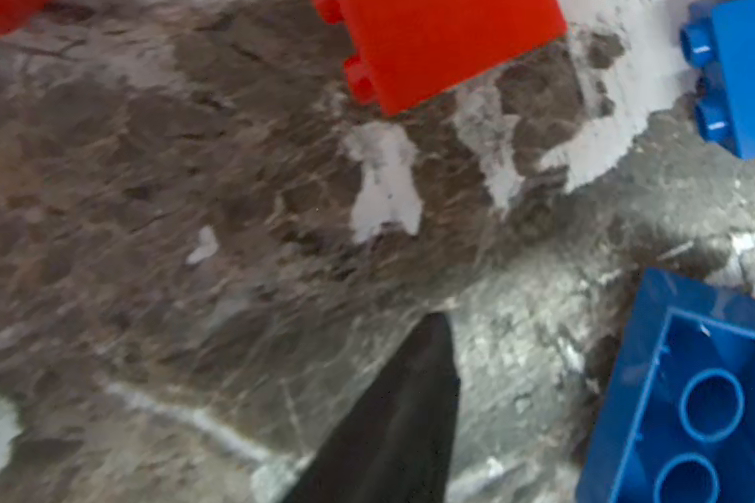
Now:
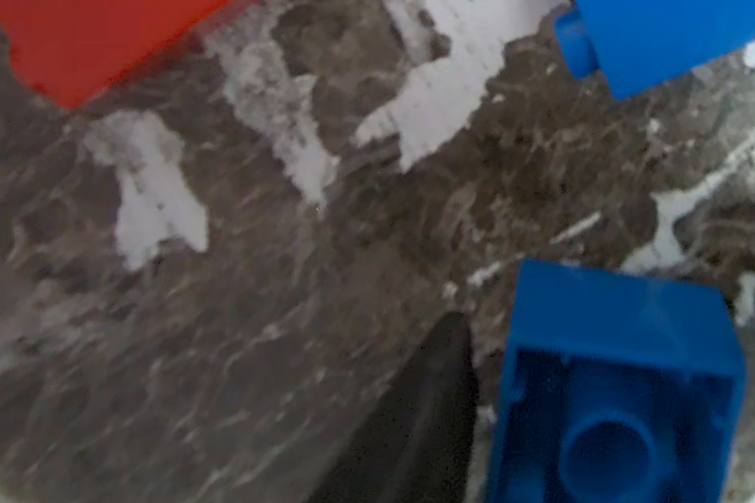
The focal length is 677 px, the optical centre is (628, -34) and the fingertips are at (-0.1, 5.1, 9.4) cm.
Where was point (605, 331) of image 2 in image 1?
[724, 312]
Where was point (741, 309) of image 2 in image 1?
out of view
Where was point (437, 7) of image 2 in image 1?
[610, 80]
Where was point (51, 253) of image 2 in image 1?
[299, 222]
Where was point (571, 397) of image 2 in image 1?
[691, 357]
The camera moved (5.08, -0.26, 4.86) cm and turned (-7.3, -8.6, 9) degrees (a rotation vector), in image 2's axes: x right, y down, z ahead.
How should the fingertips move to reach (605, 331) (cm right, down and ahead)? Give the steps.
Same point in image 1: (724, 312)
Lens distortion: small
Without the rotation = (724, 312) rotated by (7.3, 8.6, -9) degrees = (869, 194)
Disparity in x = 869 - 605 = 264 px
Pixels from centre = 869 - 628 = 241 px
Depth = (focal length * move right - pixels from centre * move ahead) / disparity = (677 * 5.08 - 241 * 4.86) / 264 = (3439.16 - 1171.26) / 264 = 2267.9 / 264 = 8.6 cm
Right of the camera ≈ -0.3 cm
Down from the camera ≈ 4.3 cm
From the fingertips = (right, down, depth) - fingertips = (-0.3, 4.3, 8.6) - (-0.1, 5.1, 9.4) = (-0.2, -0.8, -0.8) cm
Would the fingertips close on that exact spot? maybe
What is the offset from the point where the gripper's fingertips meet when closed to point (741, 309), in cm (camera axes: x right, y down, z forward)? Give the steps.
Same point in image 1: out of view, so can't triangulate
Depth ≈ 11.3 cm
Right of the camera ≈ 1.9 cm
Down from the camera ≈ 5.4 cm
From the fingertips = (right, down, depth) - fingertips = (1.9, 5.4, 11.3) - (-0.1, 5.1, 9.4) = (2.0, 0.3, 1.9) cm
Would the fingertips close on that exact spot? no
